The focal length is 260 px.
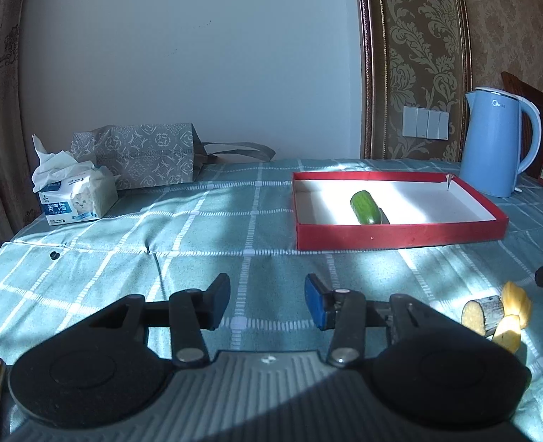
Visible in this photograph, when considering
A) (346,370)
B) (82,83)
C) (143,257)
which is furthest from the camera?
(82,83)

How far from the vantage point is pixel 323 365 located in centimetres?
5.7

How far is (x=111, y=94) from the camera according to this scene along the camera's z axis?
661 mm

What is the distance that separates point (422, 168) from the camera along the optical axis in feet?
1.852

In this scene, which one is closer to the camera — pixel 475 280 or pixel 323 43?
pixel 475 280

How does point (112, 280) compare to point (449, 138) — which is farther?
point (449, 138)

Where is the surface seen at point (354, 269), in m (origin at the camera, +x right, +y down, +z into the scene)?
(0.085, 0.050, 0.260)

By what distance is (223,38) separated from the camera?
0.603 m

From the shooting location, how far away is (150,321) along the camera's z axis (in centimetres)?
8.6

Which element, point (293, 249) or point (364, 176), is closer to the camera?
point (293, 249)

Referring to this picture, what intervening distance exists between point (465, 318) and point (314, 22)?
747 mm

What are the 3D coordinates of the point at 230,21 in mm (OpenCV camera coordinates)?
(-114, -559, 579)

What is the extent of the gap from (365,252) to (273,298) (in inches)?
4.72

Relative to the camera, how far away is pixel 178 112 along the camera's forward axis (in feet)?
2.286

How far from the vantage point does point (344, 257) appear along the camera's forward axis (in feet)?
0.913

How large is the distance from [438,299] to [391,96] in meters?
0.614

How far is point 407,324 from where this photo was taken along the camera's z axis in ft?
0.235

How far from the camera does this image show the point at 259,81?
655 mm

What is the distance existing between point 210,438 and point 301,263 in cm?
24.3

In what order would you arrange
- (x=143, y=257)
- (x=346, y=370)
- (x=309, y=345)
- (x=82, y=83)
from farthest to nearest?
(x=82, y=83) → (x=143, y=257) → (x=309, y=345) → (x=346, y=370)

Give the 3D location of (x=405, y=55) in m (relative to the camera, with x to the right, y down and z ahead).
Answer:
(0.381, -0.461, 0.566)

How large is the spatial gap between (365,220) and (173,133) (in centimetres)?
37.4

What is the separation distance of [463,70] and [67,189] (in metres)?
1.061
